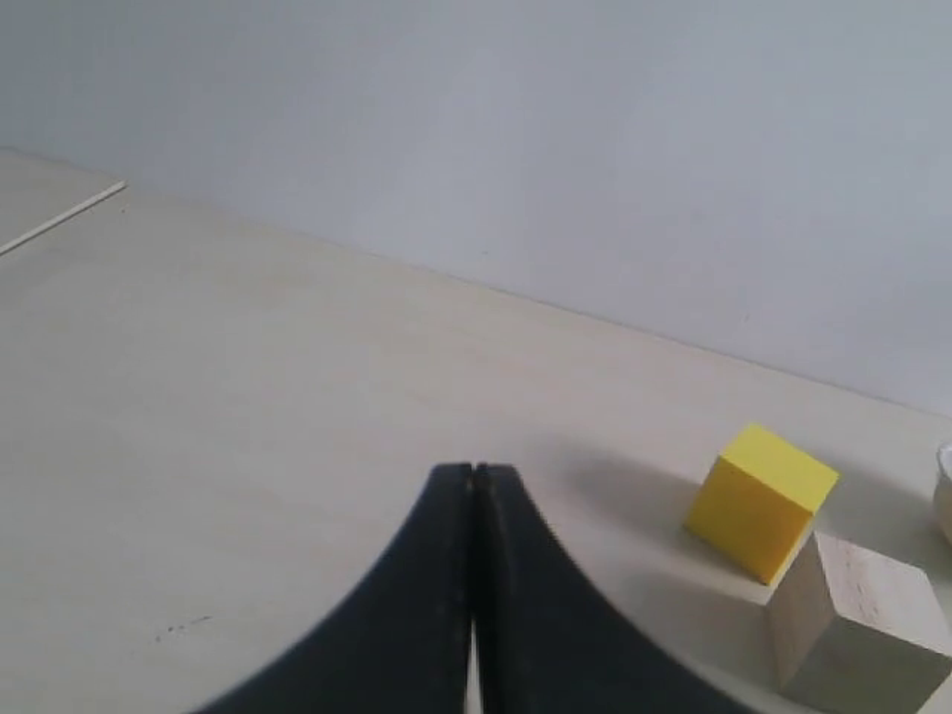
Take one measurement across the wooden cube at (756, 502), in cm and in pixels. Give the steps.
Actual size: about 8.0 cm
Edges: (726, 552), (792, 444)
Size in the image = sqrt((792 - 726)^2 + (552 - 444)^2) = 127 px
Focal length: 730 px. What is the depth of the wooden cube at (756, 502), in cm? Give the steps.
Depth = focal length * actual size / size in the image = 730 * 8.0 / 127 = 46.0 cm
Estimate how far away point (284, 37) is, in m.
0.614
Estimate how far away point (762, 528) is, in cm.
43.5
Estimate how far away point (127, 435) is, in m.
0.415
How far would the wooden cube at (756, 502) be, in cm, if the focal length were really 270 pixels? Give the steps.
Depth = focal length * actual size / size in the image = 270 * 8.0 / 127 = 17.0 cm
